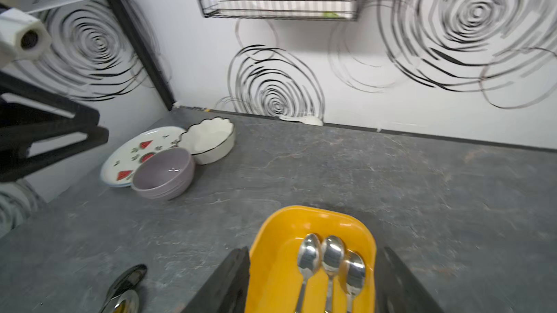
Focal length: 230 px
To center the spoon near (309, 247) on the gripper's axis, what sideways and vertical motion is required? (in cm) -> 0.4 centimetres to the left, 21.6 centimetres down.
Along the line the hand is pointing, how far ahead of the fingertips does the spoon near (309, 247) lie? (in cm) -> 17.1 centimetres.
